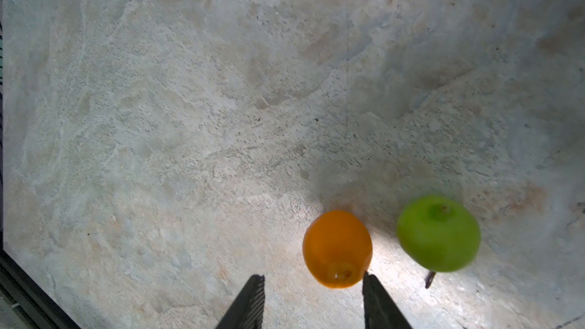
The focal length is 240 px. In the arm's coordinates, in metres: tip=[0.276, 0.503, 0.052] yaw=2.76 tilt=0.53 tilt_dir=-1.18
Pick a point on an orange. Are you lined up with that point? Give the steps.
Orange: at (337, 247)
Going straight down, the gripper lands at: (318, 271)
Error right in the image ≈ 0.008 m
Error up in the image ≈ 0.012 m
Image right, in the arm's axes = (cos(yaw), sin(yaw)) = (cos(2.76), sin(2.76)) = (-0.928, 0.372)
Image up, in the arm's axes = (-sin(yaw), cos(yaw)) = (-0.372, -0.928)
Move = error right · image right + error up · image up = 0.008 · (-0.928, 0.372) + 0.012 · (-0.372, -0.928) = (-0.012, -0.008) m
Target = tip + move = (0.276, 0.503) + (-0.012, -0.008) = (0.264, 0.495) m
Distance to move = √((-0.012)² + (-0.008)²) = 0.014 m
Lined up (within 0.02 m)? 0.014 < 0.02, so yes
